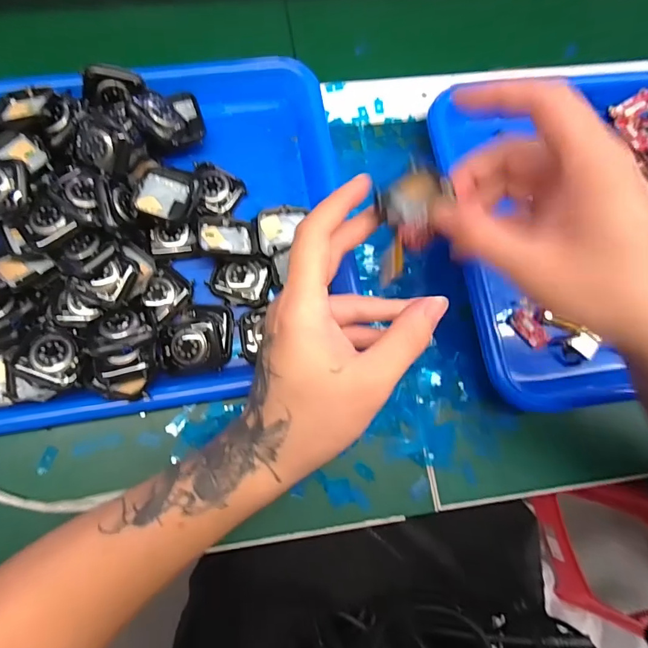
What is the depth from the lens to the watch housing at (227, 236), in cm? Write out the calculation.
Edge pixels: (197, 236), (255, 239)
Actual span across the view ≈ 4.2 cm
Span in the image = sqrt((255 - 197)^2 + (239 - 236)^2) = 58 px
Focal length ≈ 430 px
Distance from the camera = focal length * actual span / span in the image = 430 * 4.2 / 58 = 31.1 cm
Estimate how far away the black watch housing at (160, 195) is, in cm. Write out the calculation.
Edge pixels: (133, 196), (196, 196)
Actual span across the view ≈ 4.6 cm
Span in the image = 196 - 133 = 63 px
Distance from the camera = focal length * actual span / span in the image = 430 * 4.6 / 63 = 31.4 cm
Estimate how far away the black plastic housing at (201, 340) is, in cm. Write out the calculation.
Edge pixels: (159, 339), (233, 339)
Actual span across the view ≈ 5.1 cm
Span in the image = 233 - 159 = 74 px
Distance from the camera = focal length * actual span / span in the image = 430 * 5.1 / 74 = 29.6 cm
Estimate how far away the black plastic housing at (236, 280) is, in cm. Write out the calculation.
Edge pixels: (207, 283), (272, 283)
Actual span across the view ≈ 4.7 cm
Span in the image = 272 - 207 = 65 px
Distance from the camera = focal length * actual span / span in the image = 430 * 4.7 / 65 = 31.1 cm
